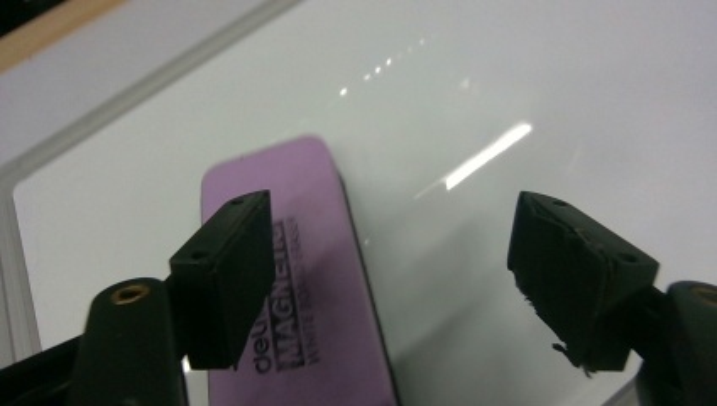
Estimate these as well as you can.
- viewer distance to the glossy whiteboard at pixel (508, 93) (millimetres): 164
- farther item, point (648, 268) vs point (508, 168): point (508, 168)
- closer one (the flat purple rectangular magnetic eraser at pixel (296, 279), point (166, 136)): flat purple rectangular magnetic eraser at pixel (296, 279)
